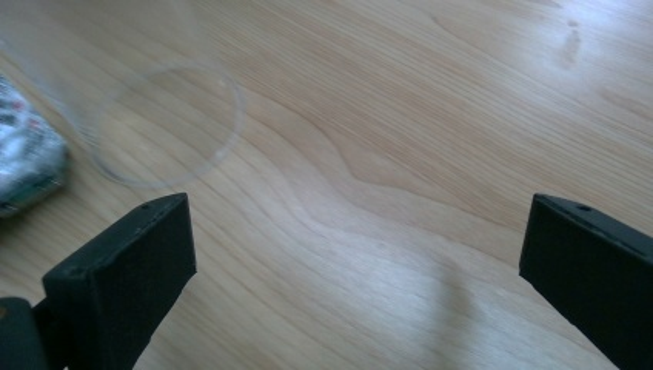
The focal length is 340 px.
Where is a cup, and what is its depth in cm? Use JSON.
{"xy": [116, 59], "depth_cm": 17.0}
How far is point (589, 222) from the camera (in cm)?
6.9
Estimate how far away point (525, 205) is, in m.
0.132
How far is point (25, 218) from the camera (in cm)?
12.9
